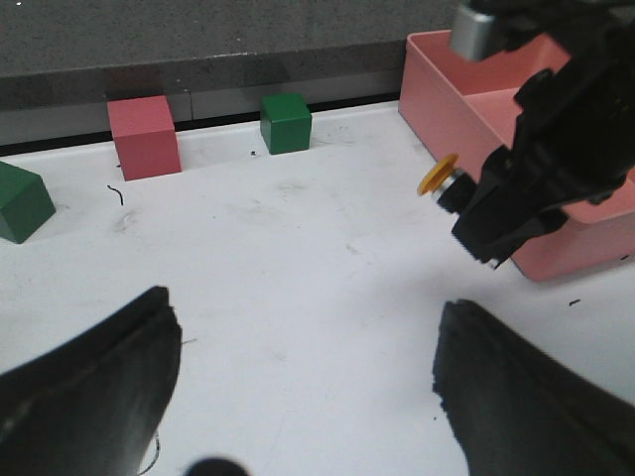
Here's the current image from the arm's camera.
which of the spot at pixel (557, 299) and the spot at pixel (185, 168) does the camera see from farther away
The spot at pixel (185, 168)

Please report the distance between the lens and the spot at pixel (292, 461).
13.7 inches

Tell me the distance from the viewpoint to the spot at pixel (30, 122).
20.3 inches

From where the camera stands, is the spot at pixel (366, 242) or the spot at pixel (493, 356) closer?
The spot at pixel (493, 356)

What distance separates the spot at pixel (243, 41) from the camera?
21.6 inches

